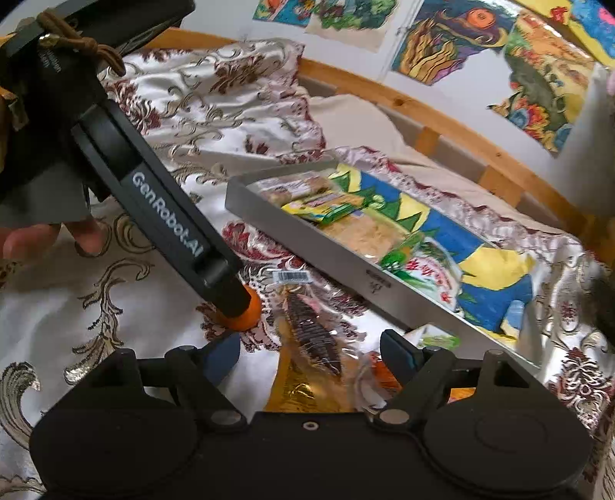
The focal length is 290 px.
how far away is the spot at (x=333, y=220) from the spot at (x=534, y=303)
Give it in mm. Digits only. 262
Estimate the true distance between the spot at (x=237, y=319) and the spot at (x=416, y=200). Give it in mm. Digits only. 357
How far away does the spot at (x=155, y=420) sit from the point where this was shot (mm)? Digits only. 49
dist the spot at (x=469, y=165) to the spot at (x=155, y=420) (mm)? Digits only. 774
Who is nearer to the camera, the spot at (x=333, y=220) or the spot at (x=345, y=87)? spot at (x=333, y=220)
Checking: how far is the spot at (x=534, y=303) from my camera right now (mm)? Digits only. 264
